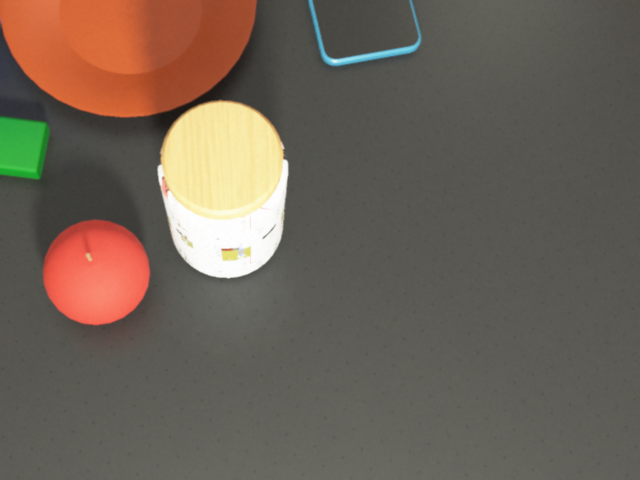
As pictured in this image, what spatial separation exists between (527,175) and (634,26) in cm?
14.9

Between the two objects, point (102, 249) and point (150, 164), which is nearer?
point (102, 249)

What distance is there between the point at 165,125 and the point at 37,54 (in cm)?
10.3

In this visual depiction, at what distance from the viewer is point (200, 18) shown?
2.771 ft

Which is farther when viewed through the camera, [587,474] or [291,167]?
[291,167]

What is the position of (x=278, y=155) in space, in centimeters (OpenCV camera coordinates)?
(-2.4, -4.9, 67.4)

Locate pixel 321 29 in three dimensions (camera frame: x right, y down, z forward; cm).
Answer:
(0.1, -15.4, 84.3)

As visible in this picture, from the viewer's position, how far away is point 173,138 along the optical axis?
2.208 ft

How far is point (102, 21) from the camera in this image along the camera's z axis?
839 millimetres

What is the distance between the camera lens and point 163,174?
26.63 inches

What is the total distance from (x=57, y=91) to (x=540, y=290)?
14.38 inches

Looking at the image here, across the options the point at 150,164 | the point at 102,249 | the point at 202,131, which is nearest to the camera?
the point at 202,131

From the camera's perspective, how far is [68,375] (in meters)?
0.769

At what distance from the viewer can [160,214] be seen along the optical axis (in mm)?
805

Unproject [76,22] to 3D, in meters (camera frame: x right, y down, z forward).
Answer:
(-0.177, -0.158, 0.838)

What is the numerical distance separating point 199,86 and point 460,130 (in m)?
0.191

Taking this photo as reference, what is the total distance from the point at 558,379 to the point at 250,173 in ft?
0.889

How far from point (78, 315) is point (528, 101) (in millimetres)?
359

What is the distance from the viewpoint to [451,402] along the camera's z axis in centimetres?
77.9

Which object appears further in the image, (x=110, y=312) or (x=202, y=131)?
(x=110, y=312)

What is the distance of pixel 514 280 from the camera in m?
0.806

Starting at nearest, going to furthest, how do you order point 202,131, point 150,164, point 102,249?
point 202,131 → point 102,249 → point 150,164

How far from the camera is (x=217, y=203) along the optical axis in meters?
0.663
